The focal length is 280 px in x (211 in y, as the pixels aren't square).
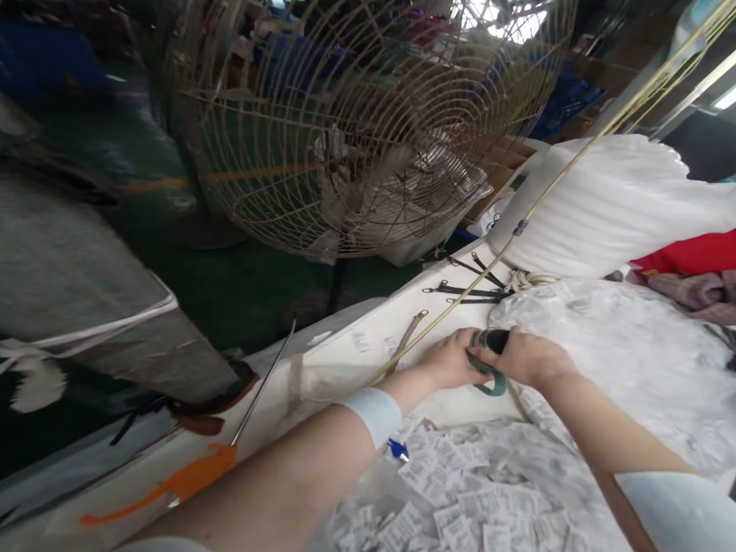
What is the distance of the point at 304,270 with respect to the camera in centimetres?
138.3

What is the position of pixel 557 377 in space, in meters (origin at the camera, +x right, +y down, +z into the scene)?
(0.207, 0.146, 0.284)

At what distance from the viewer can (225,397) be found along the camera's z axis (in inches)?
17.13

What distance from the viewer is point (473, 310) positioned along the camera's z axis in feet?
2.06

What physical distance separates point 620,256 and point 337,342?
63.3cm

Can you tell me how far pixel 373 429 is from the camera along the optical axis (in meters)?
0.31

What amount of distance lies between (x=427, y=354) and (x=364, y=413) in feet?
0.55

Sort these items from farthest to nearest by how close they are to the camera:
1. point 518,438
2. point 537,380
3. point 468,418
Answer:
point 468,418
point 518,438
point 537,380

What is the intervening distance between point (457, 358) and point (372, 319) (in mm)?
202

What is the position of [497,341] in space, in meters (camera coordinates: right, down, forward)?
(0.201, 0.133, 0.409)

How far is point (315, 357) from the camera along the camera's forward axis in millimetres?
505

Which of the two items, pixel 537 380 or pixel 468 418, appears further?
pixel 468 418

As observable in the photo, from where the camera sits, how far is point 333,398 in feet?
1.48

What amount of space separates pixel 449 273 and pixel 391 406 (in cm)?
44.5

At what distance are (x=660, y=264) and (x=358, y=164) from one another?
847mm

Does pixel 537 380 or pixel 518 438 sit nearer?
pixel 537 380

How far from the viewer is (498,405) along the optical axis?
0.49 metres

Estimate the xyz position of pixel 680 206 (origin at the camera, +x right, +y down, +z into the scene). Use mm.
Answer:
(513, -151, 371)

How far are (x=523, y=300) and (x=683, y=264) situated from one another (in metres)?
0.47

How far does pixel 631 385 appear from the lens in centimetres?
42.3

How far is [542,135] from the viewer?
2.72m

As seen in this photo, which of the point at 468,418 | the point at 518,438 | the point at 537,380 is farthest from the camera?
the point at 468,418
